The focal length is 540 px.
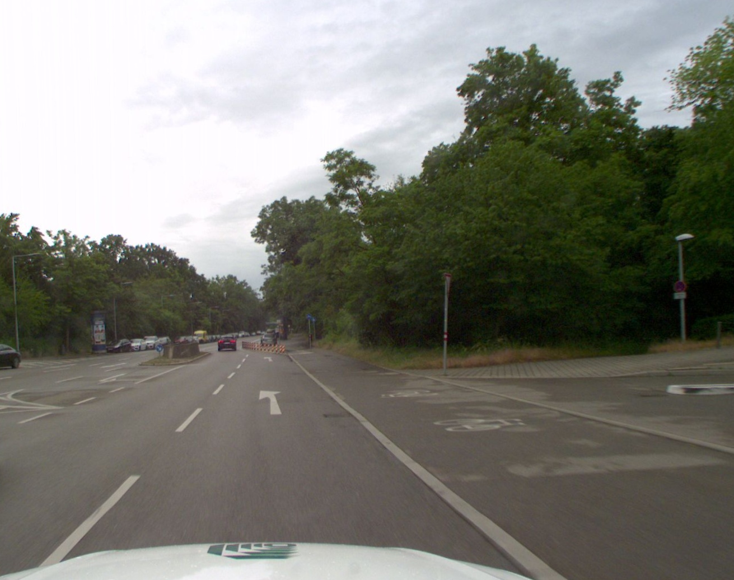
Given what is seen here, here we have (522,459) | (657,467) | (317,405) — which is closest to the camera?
(657,467)

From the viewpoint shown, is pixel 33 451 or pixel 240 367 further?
pixel 240 367

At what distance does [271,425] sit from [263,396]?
474 cm

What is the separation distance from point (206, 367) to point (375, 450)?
69.0ft

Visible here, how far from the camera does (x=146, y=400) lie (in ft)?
42.1

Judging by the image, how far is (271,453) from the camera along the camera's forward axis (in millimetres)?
6984

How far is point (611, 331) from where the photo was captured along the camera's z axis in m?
27.2

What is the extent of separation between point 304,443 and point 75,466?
127 inches

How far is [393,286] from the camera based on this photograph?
25.7 m

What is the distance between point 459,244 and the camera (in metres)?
21.9

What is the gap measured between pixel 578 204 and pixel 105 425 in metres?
20.5

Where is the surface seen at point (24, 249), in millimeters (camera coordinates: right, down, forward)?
(-31372, -3920, 44793)

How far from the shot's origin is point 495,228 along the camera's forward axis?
23064 mm

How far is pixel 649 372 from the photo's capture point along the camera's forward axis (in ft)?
56.1

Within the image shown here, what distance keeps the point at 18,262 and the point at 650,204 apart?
45092 mm

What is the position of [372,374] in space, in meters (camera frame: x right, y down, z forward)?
(0.05, 3.02, 19.87)

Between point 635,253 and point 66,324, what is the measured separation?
150ft

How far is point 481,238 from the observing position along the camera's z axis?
69.0 feet

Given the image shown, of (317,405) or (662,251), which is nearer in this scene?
(317,405)

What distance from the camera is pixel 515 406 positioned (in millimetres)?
10564

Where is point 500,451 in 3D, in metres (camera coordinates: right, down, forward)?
(1.56, 1.97, 7.04)

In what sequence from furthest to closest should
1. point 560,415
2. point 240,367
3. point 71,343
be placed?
point 71,343
point 240,367
point 560,415

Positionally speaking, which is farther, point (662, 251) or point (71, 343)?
point (71, 343)
